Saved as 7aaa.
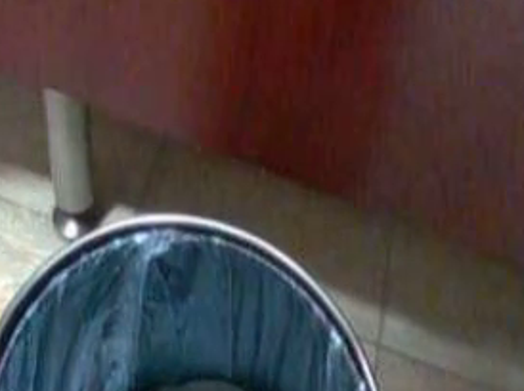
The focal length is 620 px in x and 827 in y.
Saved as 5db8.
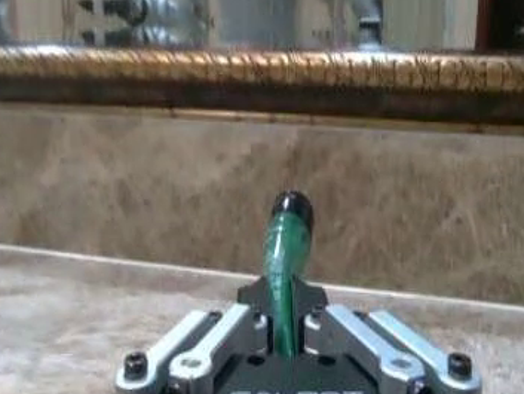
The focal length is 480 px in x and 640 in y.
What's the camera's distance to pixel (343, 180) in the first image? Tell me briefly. Approximately 542 mm.
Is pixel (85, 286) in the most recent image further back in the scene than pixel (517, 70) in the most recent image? yes
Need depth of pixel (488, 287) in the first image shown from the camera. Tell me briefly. Roughly 775 mm.
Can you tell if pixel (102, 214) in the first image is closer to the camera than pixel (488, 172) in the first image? no
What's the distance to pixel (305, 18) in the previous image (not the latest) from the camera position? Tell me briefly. Looks like 466 mm.
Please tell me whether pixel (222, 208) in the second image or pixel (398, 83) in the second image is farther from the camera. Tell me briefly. Pixel (222, 208) in the second image is the farther one.
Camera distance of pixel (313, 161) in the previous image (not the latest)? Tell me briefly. I'd estimate 538 mm.
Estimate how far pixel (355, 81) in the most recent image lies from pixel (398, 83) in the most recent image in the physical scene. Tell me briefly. Around 38 mm, point to point.
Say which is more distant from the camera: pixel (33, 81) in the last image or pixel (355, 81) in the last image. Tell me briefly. Pixel (33, 81) in the last image lies farther out.
